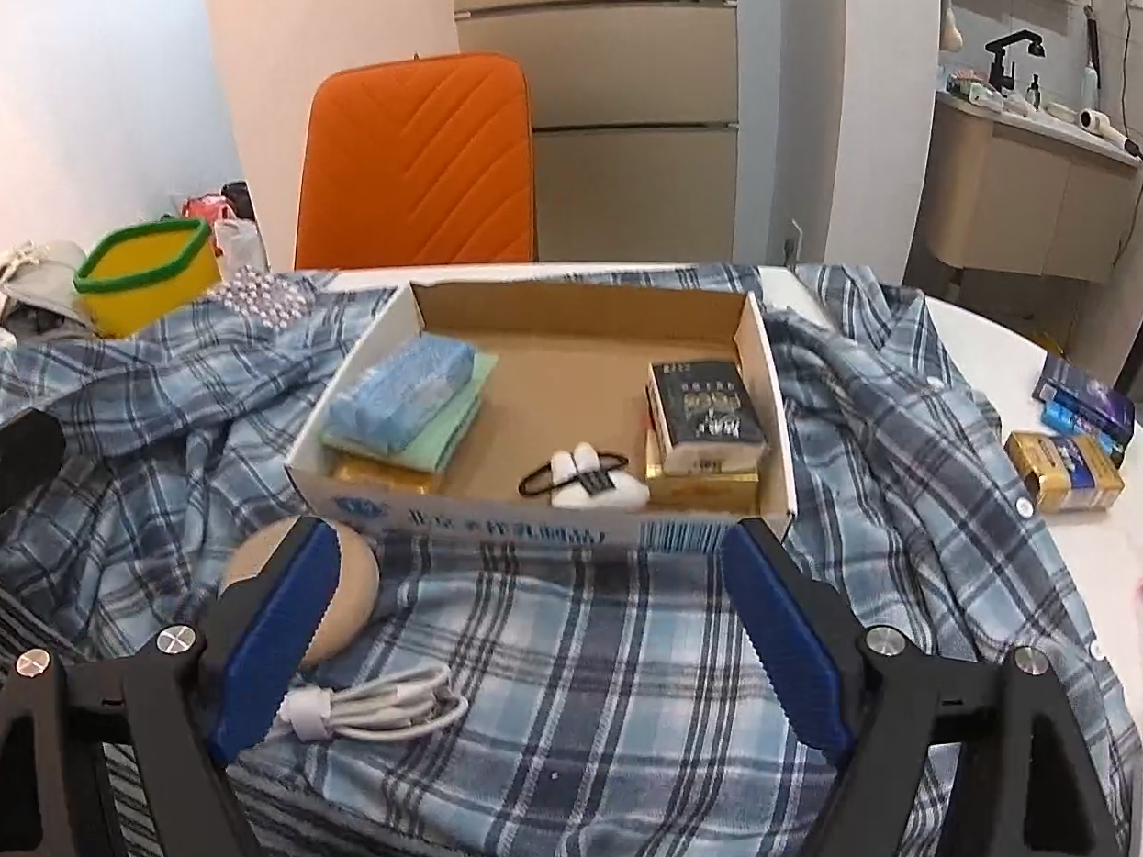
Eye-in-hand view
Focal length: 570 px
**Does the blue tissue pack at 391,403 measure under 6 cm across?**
Yes

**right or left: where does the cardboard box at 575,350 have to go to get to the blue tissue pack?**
Left

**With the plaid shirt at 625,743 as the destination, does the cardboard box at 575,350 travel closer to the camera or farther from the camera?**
Closer

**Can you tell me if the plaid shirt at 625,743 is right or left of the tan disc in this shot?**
Right

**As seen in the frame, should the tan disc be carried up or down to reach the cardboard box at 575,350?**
Up

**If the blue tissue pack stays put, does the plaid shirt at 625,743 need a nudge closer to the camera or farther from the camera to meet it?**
Farther

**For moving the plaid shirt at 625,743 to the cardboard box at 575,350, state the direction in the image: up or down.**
Up

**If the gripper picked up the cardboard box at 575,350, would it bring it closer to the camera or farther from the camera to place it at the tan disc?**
Closer

